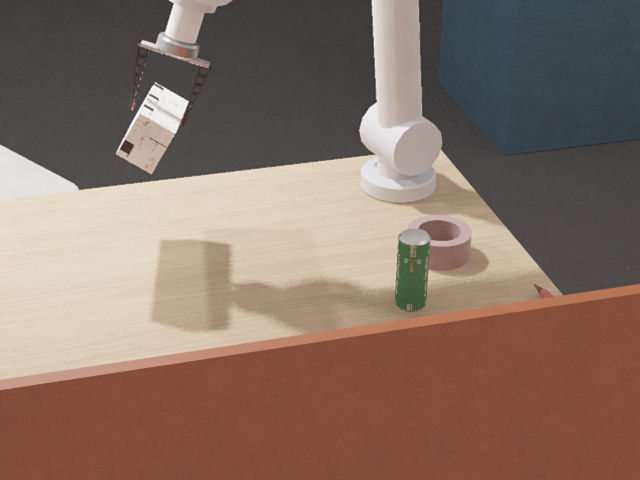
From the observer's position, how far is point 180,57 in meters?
2.699

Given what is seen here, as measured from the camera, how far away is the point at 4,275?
9.171 feet

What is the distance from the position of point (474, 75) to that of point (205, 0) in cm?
257.9

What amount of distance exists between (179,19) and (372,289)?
1.826 ft

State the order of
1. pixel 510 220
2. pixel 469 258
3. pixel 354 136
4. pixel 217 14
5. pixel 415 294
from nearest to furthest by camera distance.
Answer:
pixel 415 294
pixel 469 258
pixel 510 220
pixel 354 136
pixel 217 14

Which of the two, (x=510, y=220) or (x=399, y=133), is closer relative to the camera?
(x=399, y=133)

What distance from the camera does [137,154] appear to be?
2675 mm

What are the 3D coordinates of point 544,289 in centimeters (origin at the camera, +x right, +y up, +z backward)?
(37.9, -8.4, -277.2)

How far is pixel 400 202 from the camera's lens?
10.021 feet

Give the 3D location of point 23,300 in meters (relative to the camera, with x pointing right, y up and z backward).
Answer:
(-0.492, -0.100, -2.727)

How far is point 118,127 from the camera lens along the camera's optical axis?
508.9cm

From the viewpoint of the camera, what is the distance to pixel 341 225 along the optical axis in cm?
297.9

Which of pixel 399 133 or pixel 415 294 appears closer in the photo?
pixel 415 294

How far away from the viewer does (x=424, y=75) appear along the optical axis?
5.497m

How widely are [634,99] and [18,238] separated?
2.633 m

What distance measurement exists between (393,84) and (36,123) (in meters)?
2.365

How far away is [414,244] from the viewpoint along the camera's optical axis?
2.661 metres

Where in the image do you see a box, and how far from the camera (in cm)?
(152, 128), 266.1 cm
